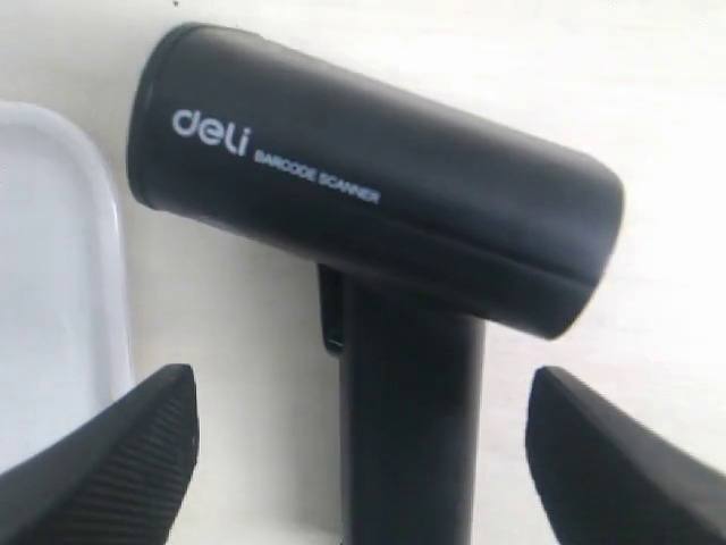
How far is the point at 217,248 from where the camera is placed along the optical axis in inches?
7.14

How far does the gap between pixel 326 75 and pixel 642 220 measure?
10.4 cm

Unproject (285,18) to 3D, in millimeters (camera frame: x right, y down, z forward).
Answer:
(-22, -69, 166)

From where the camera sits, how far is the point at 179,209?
114mm

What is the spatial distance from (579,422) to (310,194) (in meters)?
0.061

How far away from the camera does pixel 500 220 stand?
103 millimetres

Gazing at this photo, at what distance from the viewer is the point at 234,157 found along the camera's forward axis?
0.104m

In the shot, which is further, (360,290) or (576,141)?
(576,141)

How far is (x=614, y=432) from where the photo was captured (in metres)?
0.089

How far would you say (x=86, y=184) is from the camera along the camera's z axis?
0.180 metres

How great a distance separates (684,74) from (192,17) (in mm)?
141

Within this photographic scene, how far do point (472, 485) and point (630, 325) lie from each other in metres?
0.066

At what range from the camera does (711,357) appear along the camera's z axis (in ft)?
0.539

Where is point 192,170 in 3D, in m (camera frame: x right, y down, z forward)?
(-0.032, -0.015, 0.106)

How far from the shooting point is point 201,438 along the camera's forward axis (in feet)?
0.355

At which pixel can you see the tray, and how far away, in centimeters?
[57, 261], 18.9 centimeters

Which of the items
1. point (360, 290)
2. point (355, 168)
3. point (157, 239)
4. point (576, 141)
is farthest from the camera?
point (157, 239)
